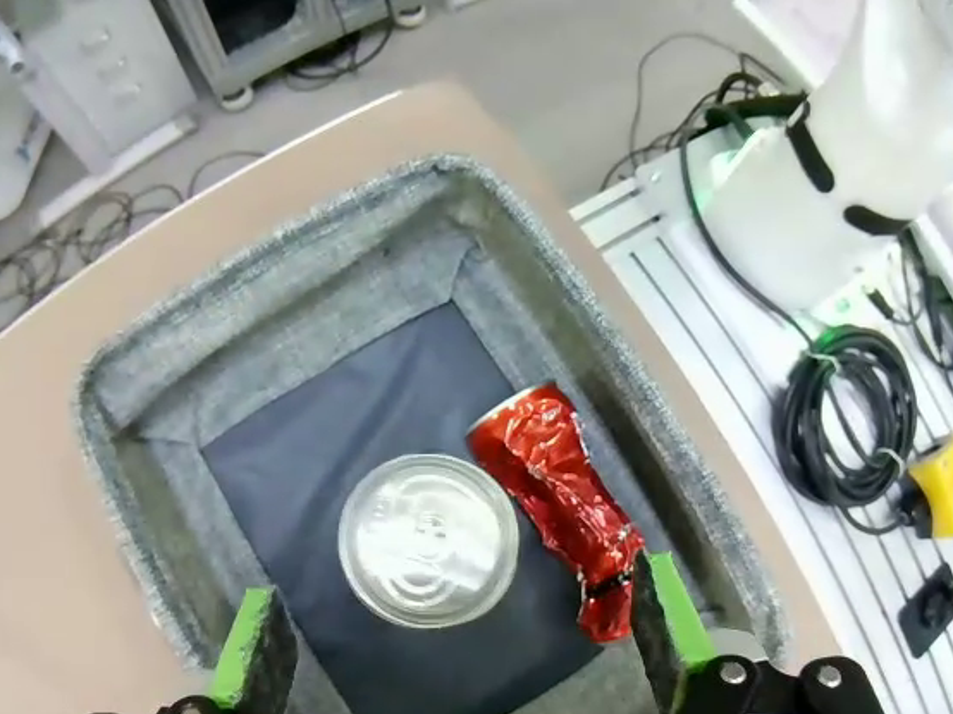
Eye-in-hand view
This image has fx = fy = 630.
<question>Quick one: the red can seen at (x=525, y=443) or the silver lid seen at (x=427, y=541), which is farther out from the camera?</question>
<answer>The red can.</answer>
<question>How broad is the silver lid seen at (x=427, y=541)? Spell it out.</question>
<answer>Two inches.</answer>
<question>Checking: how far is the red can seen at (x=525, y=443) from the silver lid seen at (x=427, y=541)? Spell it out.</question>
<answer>Four inches.</answer>
